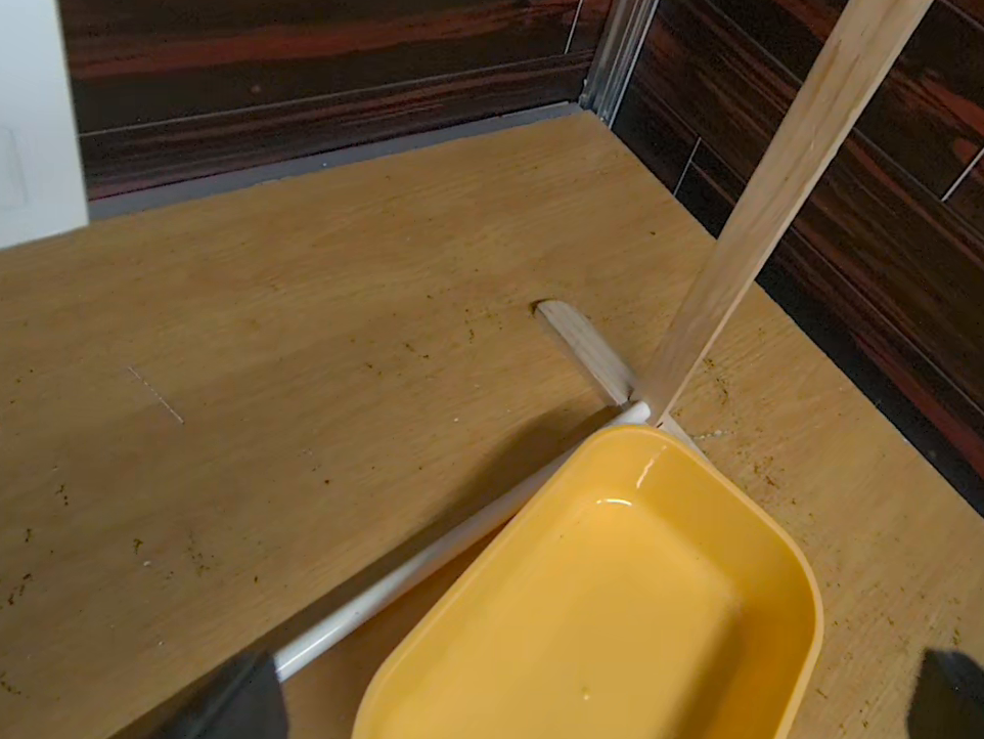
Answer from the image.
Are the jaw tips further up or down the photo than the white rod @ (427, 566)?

Down

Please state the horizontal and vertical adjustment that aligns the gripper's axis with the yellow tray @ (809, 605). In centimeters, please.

12.7 cm right / 23.2 cm down

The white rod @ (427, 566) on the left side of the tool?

Yes

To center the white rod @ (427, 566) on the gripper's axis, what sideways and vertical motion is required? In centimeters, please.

8.8 cm left / 20.9 cm down

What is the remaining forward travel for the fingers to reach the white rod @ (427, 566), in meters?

0.218 m

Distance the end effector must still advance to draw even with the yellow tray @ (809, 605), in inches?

8.4 in

